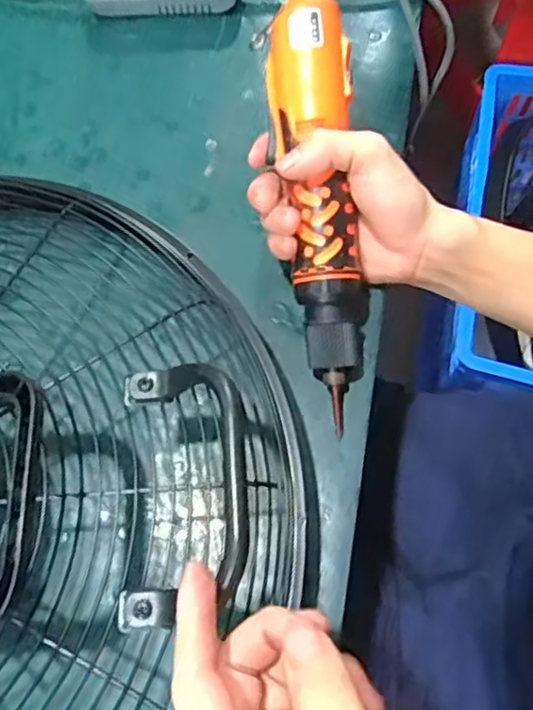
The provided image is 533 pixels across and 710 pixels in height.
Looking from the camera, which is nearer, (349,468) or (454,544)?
(349,468)

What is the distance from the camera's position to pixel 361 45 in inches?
19.09

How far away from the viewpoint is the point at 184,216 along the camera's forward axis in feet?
1.447

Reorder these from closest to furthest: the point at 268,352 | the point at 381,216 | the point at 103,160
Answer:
the point at 381,216 → the point at 268,352 → the point at 103,160

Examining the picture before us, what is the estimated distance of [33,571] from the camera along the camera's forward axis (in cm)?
37.7

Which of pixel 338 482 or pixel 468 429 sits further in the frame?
pixel 468 429

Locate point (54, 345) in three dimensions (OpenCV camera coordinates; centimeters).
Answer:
(-13.8, -0.8, 42.1)

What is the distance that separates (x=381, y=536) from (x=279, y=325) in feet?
0.629

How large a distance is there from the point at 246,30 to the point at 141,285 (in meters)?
0.237

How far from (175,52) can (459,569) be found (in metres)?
0.449

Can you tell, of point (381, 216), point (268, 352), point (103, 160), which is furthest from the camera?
point (103, 160)

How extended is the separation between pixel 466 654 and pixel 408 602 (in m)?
0.050

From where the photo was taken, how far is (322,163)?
1.165 feet

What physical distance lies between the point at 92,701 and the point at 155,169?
33.4 cm

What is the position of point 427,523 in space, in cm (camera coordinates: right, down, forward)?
(12.0, 12.2, 49.4)

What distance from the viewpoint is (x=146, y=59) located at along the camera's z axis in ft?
1.645

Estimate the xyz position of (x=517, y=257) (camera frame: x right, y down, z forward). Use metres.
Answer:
(0.153, -0.061, 0.388)

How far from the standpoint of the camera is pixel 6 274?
0.422 m

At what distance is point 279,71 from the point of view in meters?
0.375

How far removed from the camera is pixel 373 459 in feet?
1.703

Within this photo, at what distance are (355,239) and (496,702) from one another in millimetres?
295

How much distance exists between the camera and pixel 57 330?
423mm

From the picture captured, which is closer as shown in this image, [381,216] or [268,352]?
[381,216]
